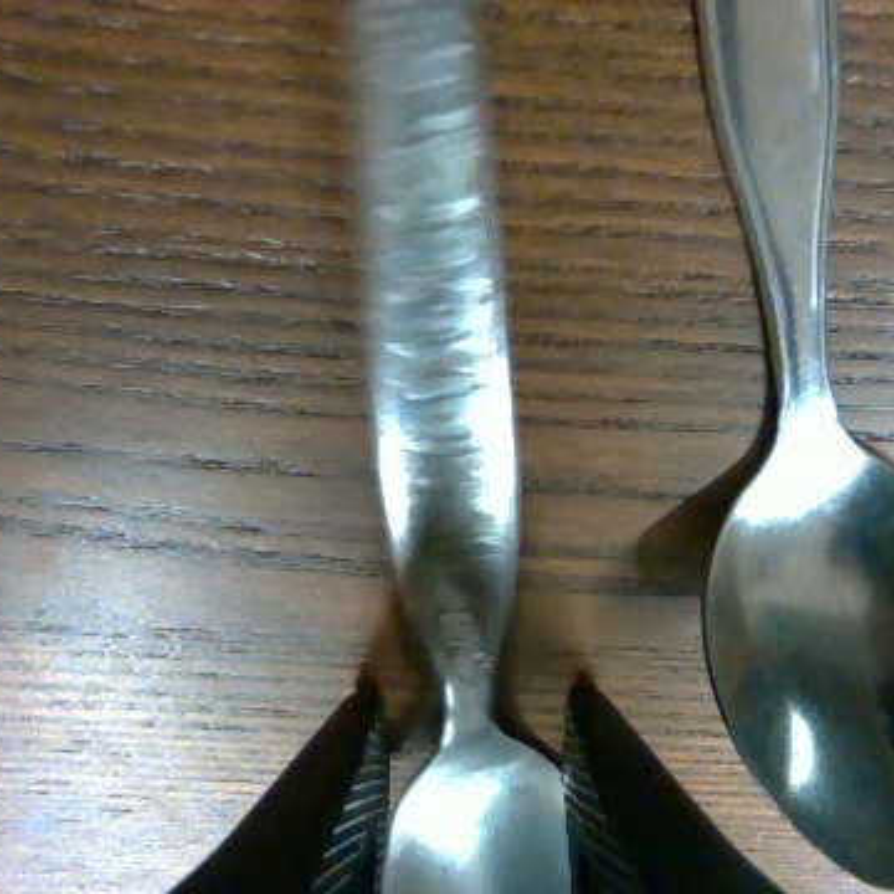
how to center the jaws on the spoon at pixel (853,632)? left or right, up or down, how much
Roughly is fine. Say it as you would aloud.
Right by four centimetres, up by two centimetres
how much do we translate the arm in the plane perpendicular to the gripper's axis to target the metal utensil at pixel (483,815)
Roughly is fine. Say it as you would aloud.
Right by zero centimetres, down by one centimetre
